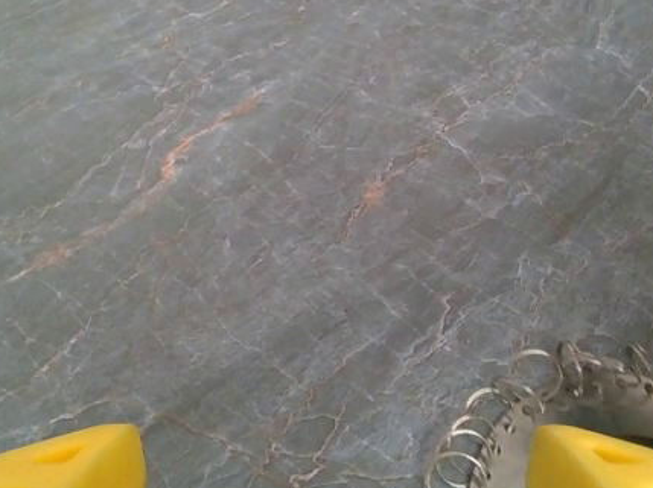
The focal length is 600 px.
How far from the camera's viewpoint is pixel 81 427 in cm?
24.5

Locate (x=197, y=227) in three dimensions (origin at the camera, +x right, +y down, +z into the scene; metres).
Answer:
(-0.066, -0.009, 0.306)

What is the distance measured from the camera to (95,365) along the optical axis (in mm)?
261

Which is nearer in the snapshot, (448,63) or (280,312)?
(280,312)

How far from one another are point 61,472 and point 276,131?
0.29 metres

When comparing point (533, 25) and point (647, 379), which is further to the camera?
point (533, 25)

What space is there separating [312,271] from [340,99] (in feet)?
0.41

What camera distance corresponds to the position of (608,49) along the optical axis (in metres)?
0.40

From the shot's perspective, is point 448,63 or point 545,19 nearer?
point 448,63

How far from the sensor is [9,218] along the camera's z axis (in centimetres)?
30.8

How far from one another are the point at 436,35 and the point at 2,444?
34.4 cm

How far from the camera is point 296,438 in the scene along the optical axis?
244mm

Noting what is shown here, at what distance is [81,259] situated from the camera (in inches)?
11.55

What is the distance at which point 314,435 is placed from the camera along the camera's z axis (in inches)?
9.64

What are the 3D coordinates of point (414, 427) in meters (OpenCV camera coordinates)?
(0.036, 0.076, 0.247)

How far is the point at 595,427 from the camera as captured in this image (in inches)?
9.78

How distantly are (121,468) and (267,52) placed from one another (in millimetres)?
343

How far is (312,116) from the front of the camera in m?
0.36

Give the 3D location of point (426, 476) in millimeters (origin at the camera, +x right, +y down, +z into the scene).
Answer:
(40, 91, 236)

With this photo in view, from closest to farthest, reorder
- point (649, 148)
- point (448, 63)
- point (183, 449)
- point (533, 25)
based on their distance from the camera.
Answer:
point (183, 449) < point (649, 148) < point (448, 63) < point (533, 25)

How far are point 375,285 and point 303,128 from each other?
0.11 m

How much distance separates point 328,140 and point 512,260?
12.3 centimetres

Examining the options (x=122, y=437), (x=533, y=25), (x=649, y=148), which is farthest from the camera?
(x=533, y=25)
